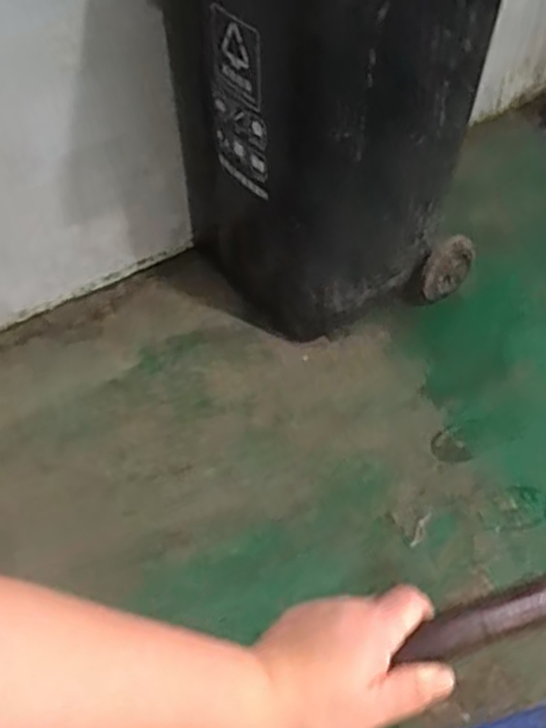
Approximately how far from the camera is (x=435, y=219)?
1.872 m

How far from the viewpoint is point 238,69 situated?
1.586 meters

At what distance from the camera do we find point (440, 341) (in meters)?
1.953

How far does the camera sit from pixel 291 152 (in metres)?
1.652

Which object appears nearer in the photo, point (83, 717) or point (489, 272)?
point (83, 717)

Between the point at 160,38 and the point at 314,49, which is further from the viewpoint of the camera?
the point at 160,38

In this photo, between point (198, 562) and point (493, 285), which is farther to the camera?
point (493, 285)

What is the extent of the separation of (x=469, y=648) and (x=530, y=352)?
1.595 m

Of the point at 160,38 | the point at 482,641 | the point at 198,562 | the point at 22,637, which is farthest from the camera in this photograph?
the point at 160,38

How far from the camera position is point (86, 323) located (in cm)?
211.2

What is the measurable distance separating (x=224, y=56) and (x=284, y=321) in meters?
0.686

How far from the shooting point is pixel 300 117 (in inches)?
60.49

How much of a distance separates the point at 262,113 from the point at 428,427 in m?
0.785

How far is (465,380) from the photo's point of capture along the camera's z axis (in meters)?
1.882

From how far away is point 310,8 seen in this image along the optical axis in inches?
48.36

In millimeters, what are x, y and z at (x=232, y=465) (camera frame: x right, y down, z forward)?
(-85, 217, 1709)

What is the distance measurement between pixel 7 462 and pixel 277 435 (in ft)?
1.931

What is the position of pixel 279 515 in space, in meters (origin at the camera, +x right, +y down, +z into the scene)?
(0.015, 0.310, 1.623)

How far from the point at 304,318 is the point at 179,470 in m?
0.509

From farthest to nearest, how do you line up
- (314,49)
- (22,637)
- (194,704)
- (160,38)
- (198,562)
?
(160,38)
(198,562)
(314,49)
(194,704)
(22,637)

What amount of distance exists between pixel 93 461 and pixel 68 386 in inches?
11.10

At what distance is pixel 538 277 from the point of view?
6.821 feet

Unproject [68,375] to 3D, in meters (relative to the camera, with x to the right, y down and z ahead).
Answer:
(-0.499, 0.025, 1.949)
